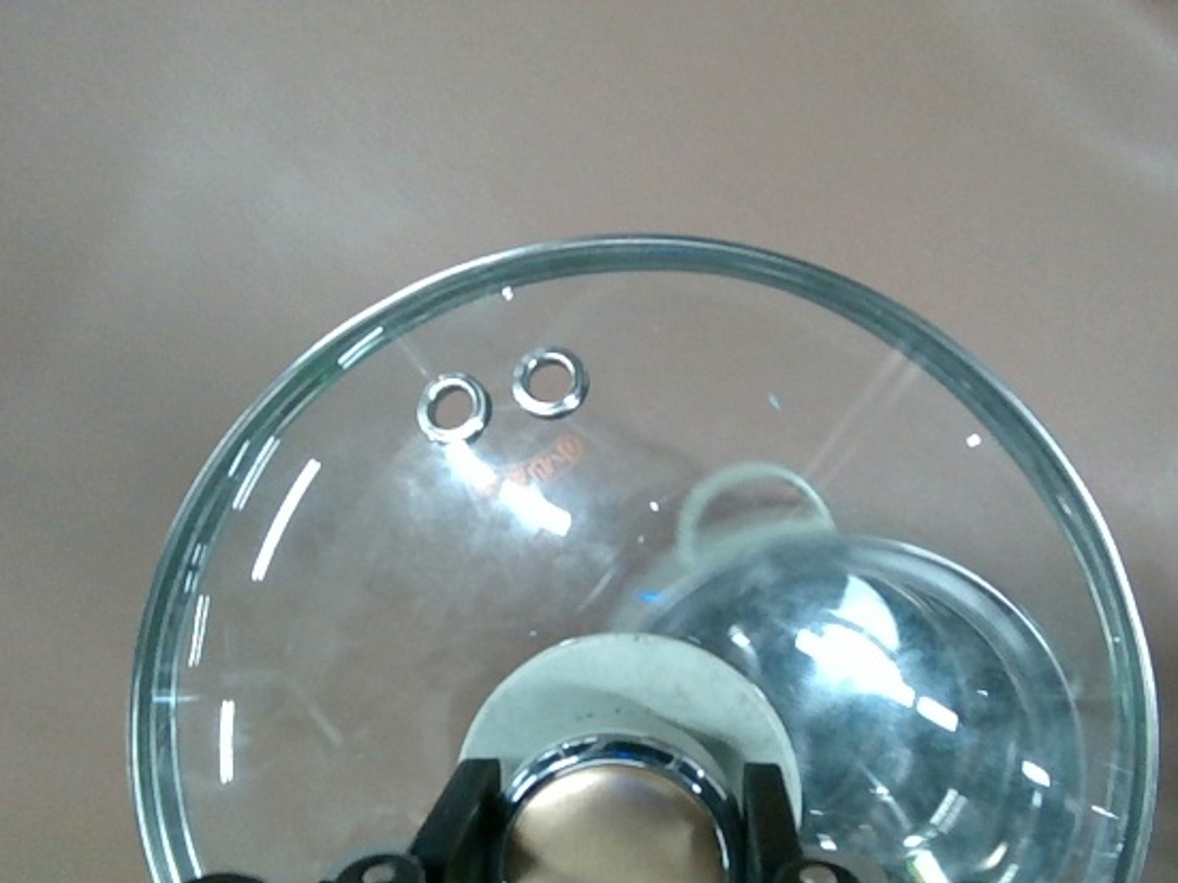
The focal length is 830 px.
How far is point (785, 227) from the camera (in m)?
0.49
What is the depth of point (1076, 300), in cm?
48.9
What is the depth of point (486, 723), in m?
0.16
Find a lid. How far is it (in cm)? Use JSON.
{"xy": [742, 539], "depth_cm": 22.1}
